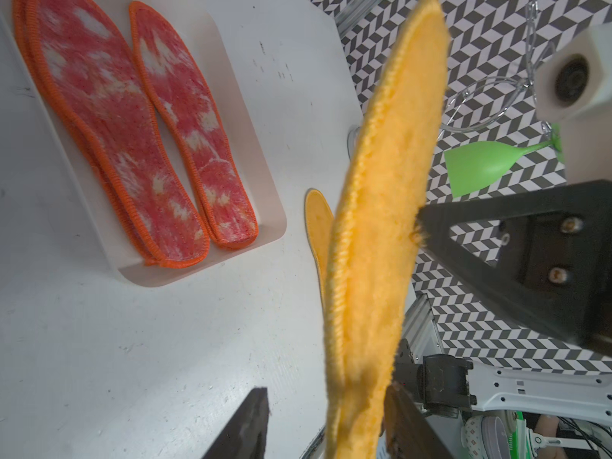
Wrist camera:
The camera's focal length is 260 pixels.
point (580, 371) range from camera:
0.56 meters
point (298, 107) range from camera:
0.50 meters
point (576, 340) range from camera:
0.10 meters
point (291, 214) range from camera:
0.41 meters
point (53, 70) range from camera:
0.22 meters
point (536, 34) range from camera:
0.49 meters
